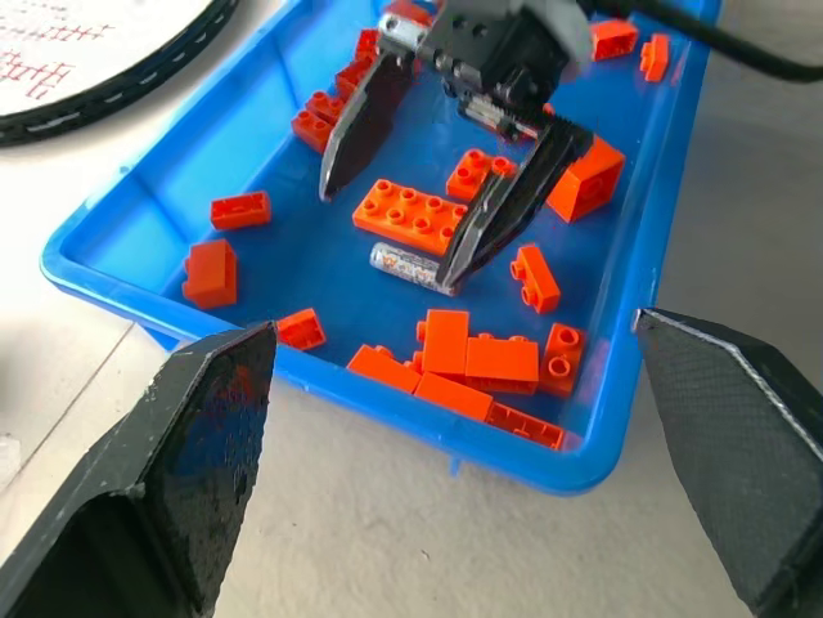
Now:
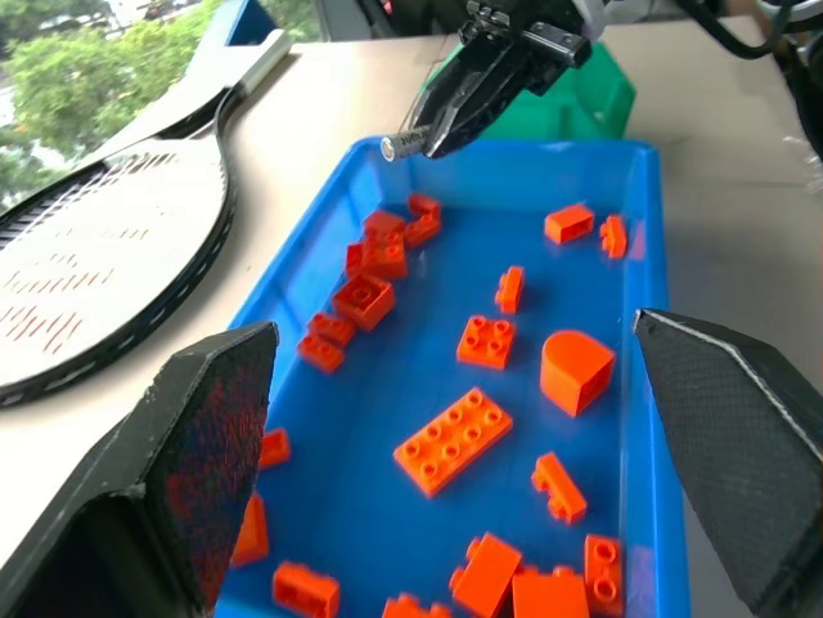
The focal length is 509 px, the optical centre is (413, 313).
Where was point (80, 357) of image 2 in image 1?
[60, 103]
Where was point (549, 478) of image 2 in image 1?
[528, 266]
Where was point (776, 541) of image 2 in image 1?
on the gripper
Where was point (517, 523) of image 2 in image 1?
[487, 306]
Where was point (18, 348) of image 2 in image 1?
[3, 90]
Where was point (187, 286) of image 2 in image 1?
[183, 53]
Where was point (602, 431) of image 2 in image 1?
[593, 239]
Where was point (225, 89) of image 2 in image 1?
out of view
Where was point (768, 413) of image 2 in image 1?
on the gripper
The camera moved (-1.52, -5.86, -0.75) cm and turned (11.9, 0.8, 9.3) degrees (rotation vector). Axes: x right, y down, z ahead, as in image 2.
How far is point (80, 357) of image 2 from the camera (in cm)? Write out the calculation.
Match in image 1: (60, 103)
Lens distortion: too large to triangulate
Depth ~ 34.1 cm
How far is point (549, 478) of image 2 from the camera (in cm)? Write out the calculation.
Match in image 1: (528, 266)
Lens distortion: small
Corrected for the turn = (528, 266) rotated by (-11.9, -0.8, -9.3) degrees = (520, 354)
Disparity in y = 354 - 478 = -124 px
Pixels from centre = 354 - 313 = 41 px
Depth = (focal length * move down - pixels from centre * move ahead) / disparity = (509 * (-5.86) - 41 * (-0.75)) / (-124) = (-2982.74 - (-30.75)) / (-124) = -2951.99 / (-124) = 23.8 cm
